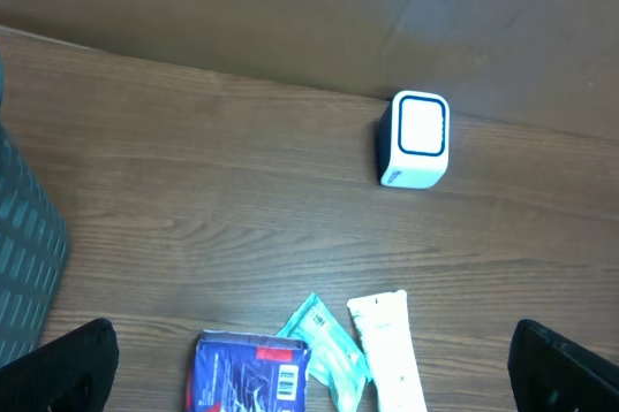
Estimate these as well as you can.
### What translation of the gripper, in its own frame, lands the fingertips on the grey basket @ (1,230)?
left by 9.3 inches, then down by 2.7 inches, then forward by 7.0 inches

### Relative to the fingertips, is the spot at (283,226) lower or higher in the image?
higher

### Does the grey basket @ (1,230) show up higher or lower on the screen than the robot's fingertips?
higher

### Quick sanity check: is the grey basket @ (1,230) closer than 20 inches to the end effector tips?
yes

